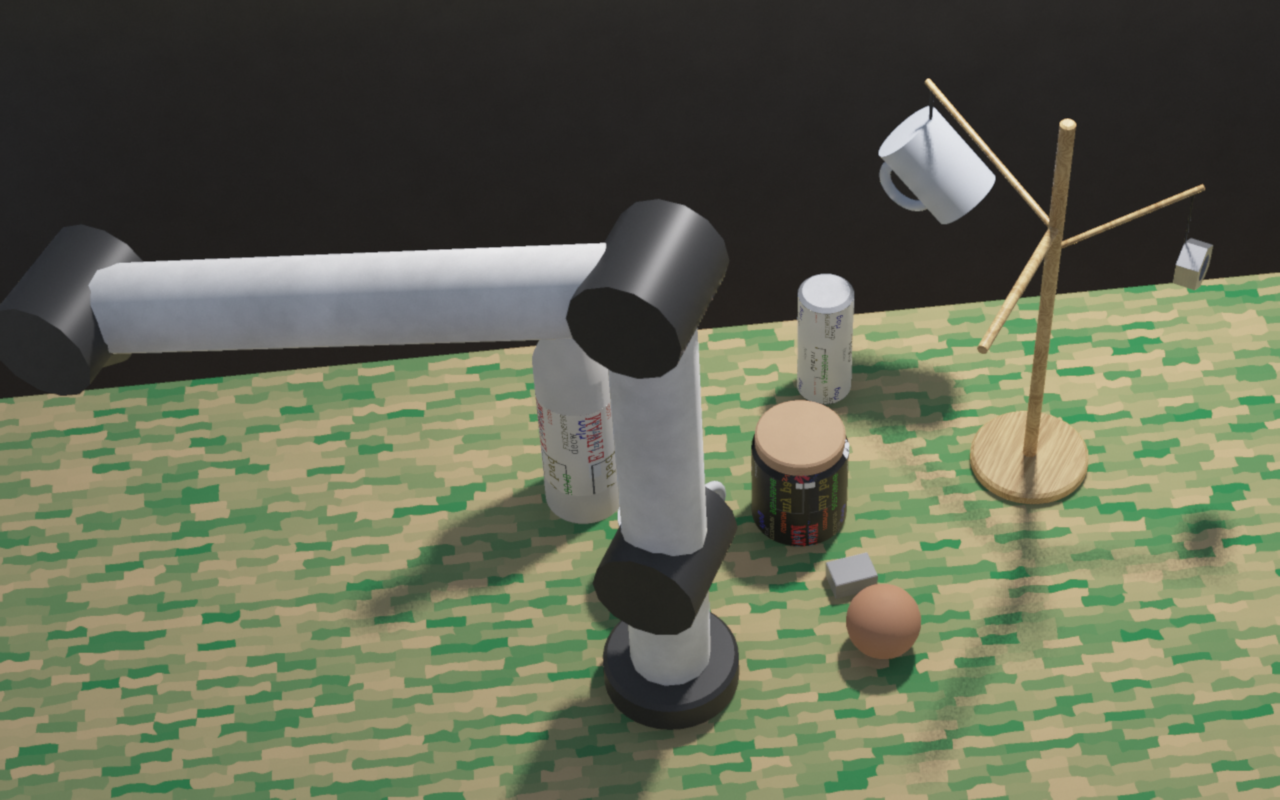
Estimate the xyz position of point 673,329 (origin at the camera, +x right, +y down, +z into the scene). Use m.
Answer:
(0.024, -0.051, 1.771)

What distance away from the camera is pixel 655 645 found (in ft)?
6.865

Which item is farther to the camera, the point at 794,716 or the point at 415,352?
the point at 415,352

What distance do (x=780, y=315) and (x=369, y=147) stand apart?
56.4 cm

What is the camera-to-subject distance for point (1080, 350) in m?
2.433

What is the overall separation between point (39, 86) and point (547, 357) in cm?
76.3

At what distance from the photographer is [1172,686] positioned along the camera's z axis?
2.151 meters

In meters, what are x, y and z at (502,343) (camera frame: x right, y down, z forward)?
(-0.166, -0.068, 2.949)

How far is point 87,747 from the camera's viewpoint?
7.061ft

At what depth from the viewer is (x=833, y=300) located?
2.305 m

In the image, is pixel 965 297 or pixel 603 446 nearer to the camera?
pixel 603 446

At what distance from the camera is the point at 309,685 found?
218.9 cm

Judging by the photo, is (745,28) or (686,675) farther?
(745,28)

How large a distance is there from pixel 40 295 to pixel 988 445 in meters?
0.928

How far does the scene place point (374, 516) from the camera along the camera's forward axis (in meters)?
2.322

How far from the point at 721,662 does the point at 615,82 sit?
2.585 feet

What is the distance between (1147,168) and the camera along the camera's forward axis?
2.844 metres
